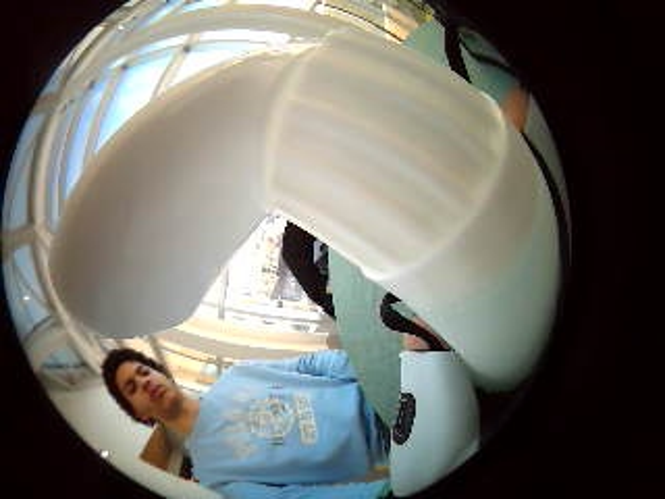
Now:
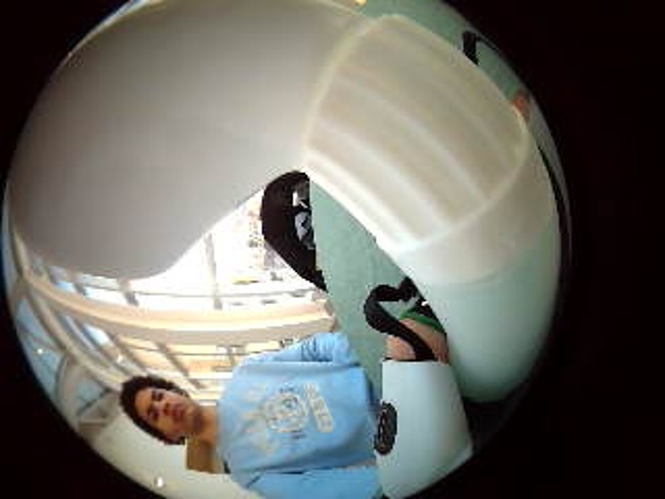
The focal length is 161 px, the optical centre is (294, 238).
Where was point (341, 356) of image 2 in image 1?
[337, 372]
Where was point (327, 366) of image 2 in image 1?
[320, 380]
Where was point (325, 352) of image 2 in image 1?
[321, 367]
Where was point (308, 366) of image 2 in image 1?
[302, 378]
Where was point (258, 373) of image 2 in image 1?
[250, 376]
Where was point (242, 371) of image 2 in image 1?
[234, 371]
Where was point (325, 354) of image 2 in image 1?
[321, 369]
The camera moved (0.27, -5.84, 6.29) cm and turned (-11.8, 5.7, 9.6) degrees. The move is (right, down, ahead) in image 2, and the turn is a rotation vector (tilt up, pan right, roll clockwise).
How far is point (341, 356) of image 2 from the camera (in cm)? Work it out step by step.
Same point in image 1: (337, 372)
Lens distortion: too large to triangulate
Depth by eye ≈ 36.0 cm
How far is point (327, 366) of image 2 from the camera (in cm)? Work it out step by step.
Same point in image 1: (320, 380)
Lens distortion: too large to triangulate
Depth by eye ≈ 37.0 cm
